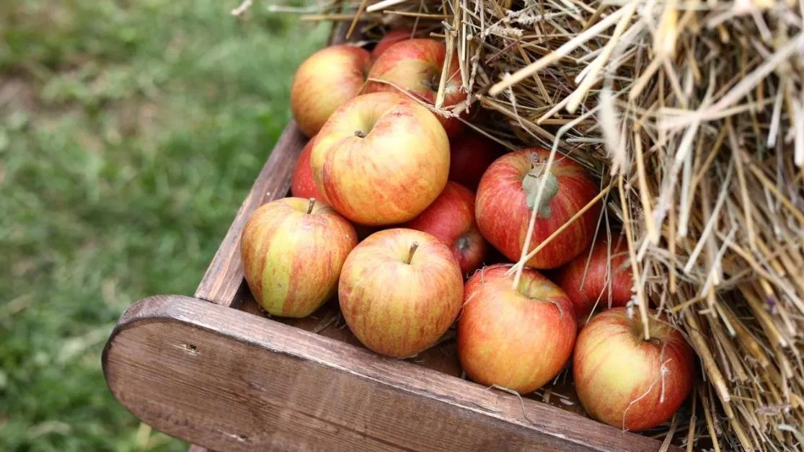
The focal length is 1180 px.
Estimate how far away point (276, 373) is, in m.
0.665
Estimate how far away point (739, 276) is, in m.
0.593
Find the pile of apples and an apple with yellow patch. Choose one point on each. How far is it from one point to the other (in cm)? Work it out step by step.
Pile of apples: pixel (440, 236), depth: about 71.0 cm
Apple with yellow patch: pixel (381, 158), depth: about 66.9 cm
Gap across the image: about 5.6 cm
Depth gap = 71.0 - 66.9 = 4.1 cm
Distance = sqrt(gap across the image^2 + depth gap^2) = sqrt(5.6^2 + 4.1^2) = 6.9 cm
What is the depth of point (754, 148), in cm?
58.5
